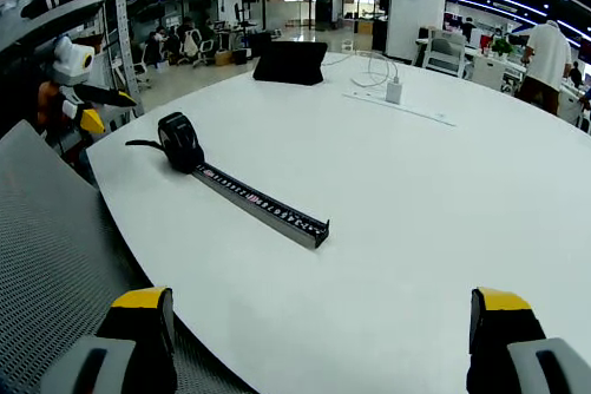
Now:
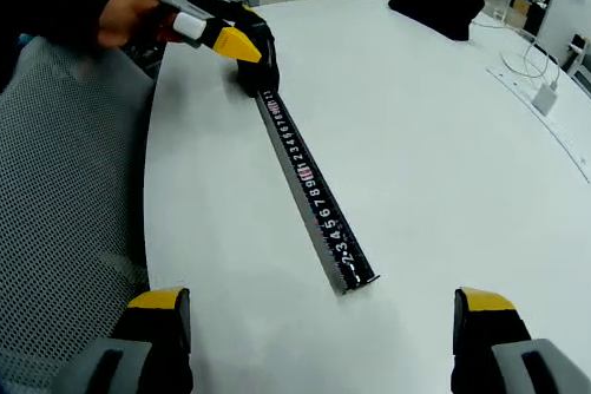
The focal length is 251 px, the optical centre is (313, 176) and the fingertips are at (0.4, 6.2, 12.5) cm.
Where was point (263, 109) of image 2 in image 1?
[202, 176]
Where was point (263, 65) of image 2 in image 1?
[189, 148]
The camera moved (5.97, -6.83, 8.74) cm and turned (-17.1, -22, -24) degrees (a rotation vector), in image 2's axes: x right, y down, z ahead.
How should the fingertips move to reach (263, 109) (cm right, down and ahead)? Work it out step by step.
Match in image 1: (202, 176)
Lens distortion: too large to triangulate
Estimated depth ≈ 26.5 cm
Right of the camera ≈ -5.5 cm
Down from the camera ≈ -7.4 cm
Offset = (right, down, depth) − fingertips = (-5.5, -7.4, 26.5) − (0.4, 6.2, 12.5) = (-5.9, -13.6, 14.0) cm
Would the fingertips close on that exact spot? no
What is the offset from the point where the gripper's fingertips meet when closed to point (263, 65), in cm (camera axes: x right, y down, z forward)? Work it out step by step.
Match in image 1: (189, 148)
Lens distortion: too large to triangulate
Estimated depth ≈ 26.0 cm
Right of the camera ≈ -5.7 cm
Down from the camera ≈ -12.5 cm
Offset = (right, down, depth) − fingertips = (-5.7, -12.5, 26.0) − (0.4, 6.2, 12.5) = (-6.1, -18.7, 13.5) cm
Would the fingertips close on that exact spot? no
